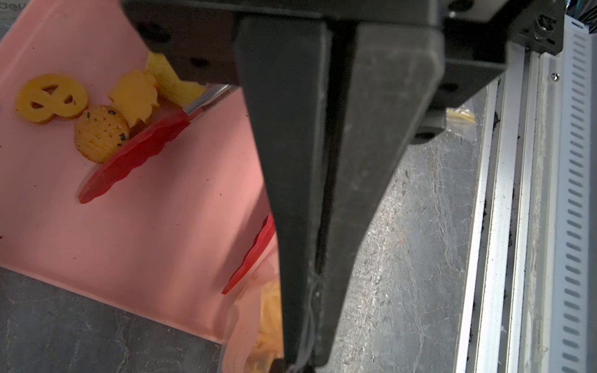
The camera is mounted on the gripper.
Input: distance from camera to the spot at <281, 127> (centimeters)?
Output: ~6.8 centimeters
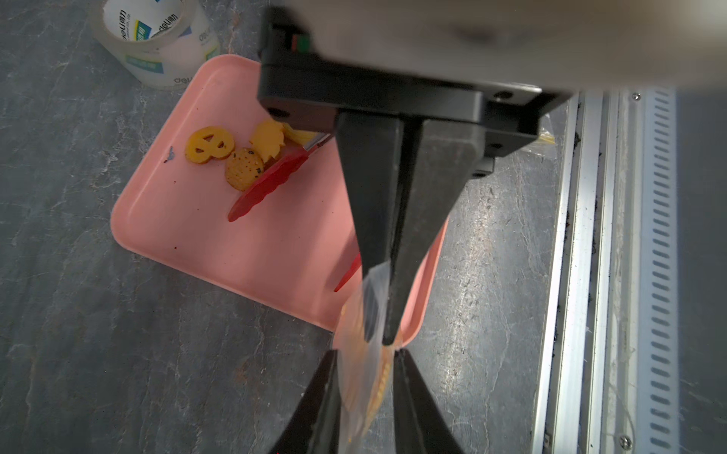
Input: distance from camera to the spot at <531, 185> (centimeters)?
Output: ~28.0 centimeters
